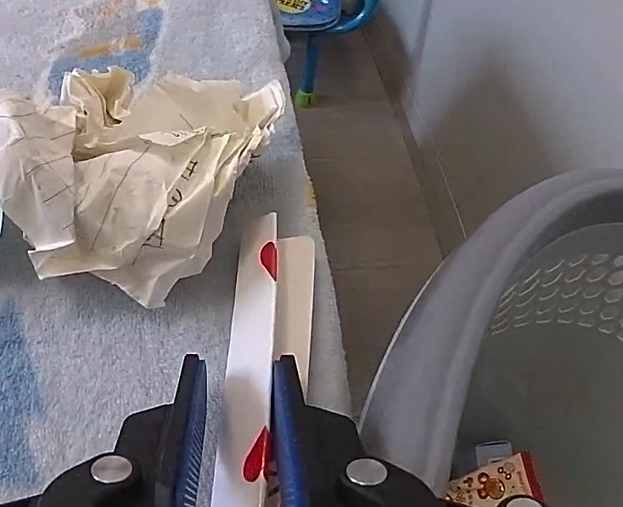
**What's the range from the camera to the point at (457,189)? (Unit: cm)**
~71.1 cm

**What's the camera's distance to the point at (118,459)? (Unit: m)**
~0.076 m

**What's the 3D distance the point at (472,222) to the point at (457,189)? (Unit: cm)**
~6.2 cm

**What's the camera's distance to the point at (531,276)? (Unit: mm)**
~178 mm

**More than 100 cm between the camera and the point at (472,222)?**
No

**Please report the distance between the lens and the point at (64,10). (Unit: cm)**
~21.4 cm

